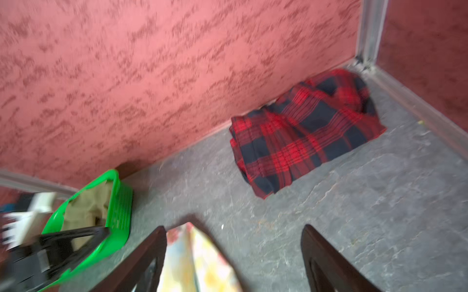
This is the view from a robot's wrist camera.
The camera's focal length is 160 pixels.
The plaid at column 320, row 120 lies ahead of the gripper tips, along the gripper axis, by 0.265 m.
For the fingers to line up with the plaid, the hand should shift 0.193 m right.
